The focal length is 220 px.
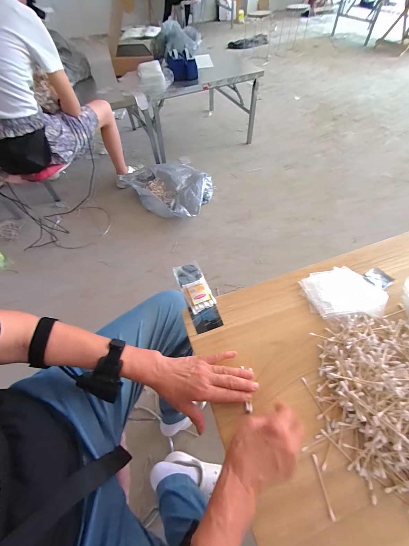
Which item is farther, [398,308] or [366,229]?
[366,229]

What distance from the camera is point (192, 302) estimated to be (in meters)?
0.50

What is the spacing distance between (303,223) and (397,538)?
1261 mm

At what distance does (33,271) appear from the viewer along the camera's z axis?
3.912 ft

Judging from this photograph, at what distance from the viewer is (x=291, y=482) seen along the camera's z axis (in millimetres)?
337

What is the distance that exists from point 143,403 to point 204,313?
0.59m

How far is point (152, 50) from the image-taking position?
151.3cm

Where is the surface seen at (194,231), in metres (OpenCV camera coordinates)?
(-0.056, -0.245, 1.320)

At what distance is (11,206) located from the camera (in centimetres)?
141.4

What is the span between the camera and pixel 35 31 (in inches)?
29.53

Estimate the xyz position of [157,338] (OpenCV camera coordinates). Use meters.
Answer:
(-0.107, 0.151, 0.515)

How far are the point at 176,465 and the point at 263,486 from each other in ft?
1.46

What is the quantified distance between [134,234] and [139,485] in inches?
45.65

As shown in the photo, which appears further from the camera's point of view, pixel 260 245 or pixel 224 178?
pixel 224 178

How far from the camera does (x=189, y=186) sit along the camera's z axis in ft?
4.57

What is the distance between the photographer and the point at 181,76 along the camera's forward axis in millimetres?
1398

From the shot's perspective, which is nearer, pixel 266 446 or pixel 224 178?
pixel 266 446

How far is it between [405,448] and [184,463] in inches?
23.26

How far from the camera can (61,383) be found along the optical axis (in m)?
0.38

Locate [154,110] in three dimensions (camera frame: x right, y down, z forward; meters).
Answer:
(-0.326, -1.064, 1.475)

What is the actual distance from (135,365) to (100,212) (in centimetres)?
132.7

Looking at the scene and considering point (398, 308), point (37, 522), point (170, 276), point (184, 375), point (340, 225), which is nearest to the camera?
point (37, 522)

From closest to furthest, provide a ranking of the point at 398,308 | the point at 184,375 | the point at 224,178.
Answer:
the point at 184,375 < the point at 398,308 < the point at 224,178
